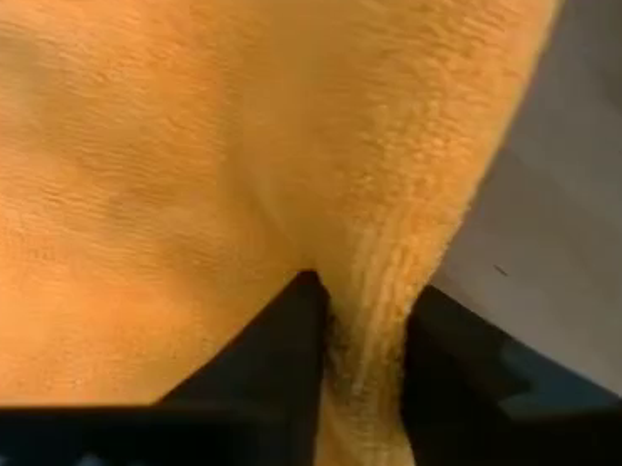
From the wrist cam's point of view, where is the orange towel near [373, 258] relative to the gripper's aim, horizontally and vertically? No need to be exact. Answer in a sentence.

Move the gripper 1 millimetre to the right and 13 millimetres up.

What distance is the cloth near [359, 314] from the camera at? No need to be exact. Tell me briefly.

About 92 millimetres.

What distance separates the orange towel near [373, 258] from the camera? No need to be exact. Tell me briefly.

93 millimetres.

